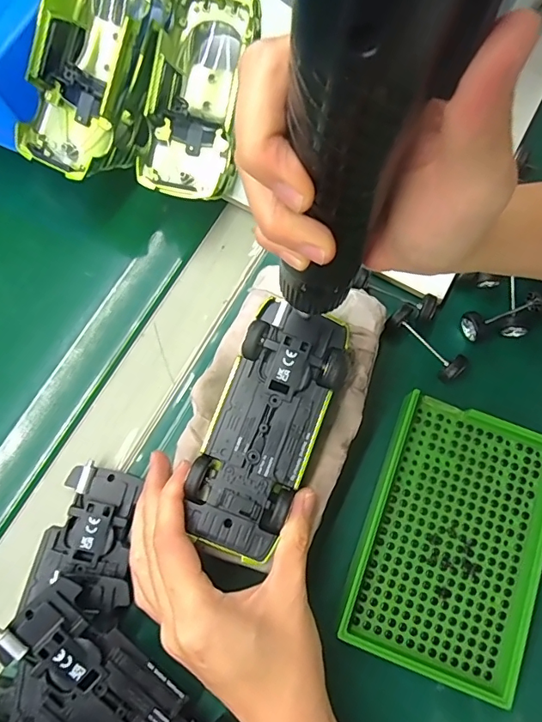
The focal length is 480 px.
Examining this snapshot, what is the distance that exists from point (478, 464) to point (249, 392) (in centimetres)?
14.0

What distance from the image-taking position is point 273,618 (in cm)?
22.3

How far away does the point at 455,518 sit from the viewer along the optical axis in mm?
269

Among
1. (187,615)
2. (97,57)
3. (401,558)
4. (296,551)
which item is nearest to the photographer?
(187,615)

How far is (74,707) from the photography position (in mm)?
237

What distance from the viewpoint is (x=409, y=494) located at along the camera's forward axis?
27.3cm

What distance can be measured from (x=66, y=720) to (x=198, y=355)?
0.20m

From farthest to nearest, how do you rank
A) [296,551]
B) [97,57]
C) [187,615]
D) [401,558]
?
[97,57]
[401,558]
[296,551]
[187,615]

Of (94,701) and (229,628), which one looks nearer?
(229,628)

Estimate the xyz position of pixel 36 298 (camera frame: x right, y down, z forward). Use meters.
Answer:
(-0.156, -0.042, 0.327)

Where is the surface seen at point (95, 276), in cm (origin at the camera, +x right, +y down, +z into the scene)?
(-11.9, -5.8, 33.2)

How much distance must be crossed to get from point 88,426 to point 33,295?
0.10m

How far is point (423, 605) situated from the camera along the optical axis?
0.26 meters

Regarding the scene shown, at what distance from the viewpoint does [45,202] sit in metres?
0.34

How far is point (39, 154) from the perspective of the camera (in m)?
0.29

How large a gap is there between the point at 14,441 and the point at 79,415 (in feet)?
0.14

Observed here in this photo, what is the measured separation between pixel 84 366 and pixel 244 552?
0.16m

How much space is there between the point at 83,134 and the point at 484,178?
0.862 ft

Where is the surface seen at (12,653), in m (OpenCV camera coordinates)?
(-0.121, 0.137, 0.236)

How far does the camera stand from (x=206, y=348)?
0.31 meters

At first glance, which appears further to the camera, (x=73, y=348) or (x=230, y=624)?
(x=73, y=348)

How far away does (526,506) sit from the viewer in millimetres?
269

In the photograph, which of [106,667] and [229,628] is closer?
[229,628]
